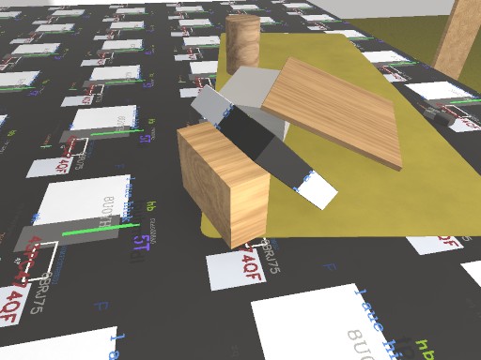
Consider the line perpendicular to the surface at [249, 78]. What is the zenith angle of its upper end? 0 deg.
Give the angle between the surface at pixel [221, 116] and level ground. 44 deg.
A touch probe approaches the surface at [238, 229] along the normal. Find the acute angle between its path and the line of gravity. 90 deg.
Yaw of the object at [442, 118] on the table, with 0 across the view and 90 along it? 60 deg.
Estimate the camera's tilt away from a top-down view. 52 deg.
